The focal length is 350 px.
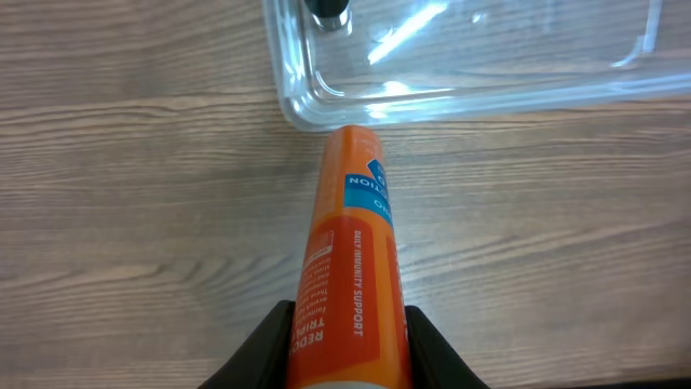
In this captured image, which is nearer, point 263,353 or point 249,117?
point 263,353

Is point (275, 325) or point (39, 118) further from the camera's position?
point (39, 118)

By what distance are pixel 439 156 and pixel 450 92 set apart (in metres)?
0.06

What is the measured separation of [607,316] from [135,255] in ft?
1.68

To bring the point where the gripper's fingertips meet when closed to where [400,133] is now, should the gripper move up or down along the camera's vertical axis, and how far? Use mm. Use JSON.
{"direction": "up", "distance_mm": 91}

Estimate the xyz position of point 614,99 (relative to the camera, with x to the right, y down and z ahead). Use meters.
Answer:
(0.247, -0.088, 0.319)

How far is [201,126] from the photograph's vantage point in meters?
0.32

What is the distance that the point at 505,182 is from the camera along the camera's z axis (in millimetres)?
340

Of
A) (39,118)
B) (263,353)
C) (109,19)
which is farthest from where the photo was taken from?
(39,118)

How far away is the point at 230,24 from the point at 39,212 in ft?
0.85

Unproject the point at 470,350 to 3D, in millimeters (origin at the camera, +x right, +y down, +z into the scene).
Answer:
(141, 177, 398)

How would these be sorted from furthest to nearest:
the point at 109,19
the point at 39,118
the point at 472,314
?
the point at 472,314 → the point at 39,118 → the point at 109,19

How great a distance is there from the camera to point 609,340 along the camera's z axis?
15.75 inches

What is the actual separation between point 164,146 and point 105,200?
0.271ft

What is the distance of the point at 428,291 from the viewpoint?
14.70 inches

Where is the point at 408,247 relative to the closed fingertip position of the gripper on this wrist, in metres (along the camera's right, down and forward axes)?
(0.064, 0.019, 0.262)

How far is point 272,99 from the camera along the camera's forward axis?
31.1cm

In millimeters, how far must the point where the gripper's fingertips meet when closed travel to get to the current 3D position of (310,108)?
248

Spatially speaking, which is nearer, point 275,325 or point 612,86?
point 275,325

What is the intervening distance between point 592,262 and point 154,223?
1.481 ft

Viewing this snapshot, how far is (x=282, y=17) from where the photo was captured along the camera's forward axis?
292 mm

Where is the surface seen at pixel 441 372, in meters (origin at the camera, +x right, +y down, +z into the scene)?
(0.016, 0.031, 0.061)

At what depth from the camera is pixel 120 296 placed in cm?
36.5

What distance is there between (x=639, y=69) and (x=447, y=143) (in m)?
0.18

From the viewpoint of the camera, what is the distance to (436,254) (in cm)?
36.0

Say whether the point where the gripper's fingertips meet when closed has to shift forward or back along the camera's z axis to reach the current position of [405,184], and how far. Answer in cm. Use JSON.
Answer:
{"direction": "forward", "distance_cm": 24.2}

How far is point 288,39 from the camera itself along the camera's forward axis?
0.30 m
